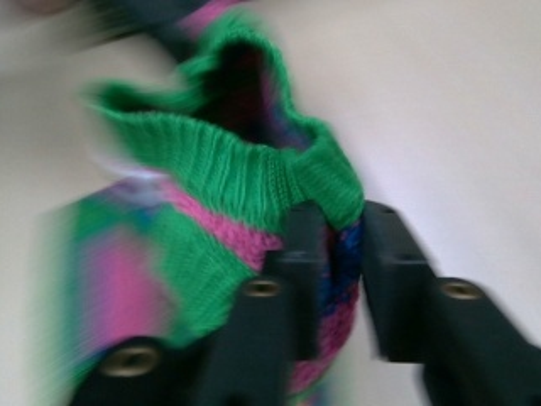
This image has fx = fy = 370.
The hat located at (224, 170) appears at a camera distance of 11.9 cm.
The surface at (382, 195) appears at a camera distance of 21.0 cm.
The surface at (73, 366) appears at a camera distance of 19.2 cm.
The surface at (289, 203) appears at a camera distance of 10.7 cm.
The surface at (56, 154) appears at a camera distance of 26.8 cm.
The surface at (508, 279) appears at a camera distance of 17.5 cm.
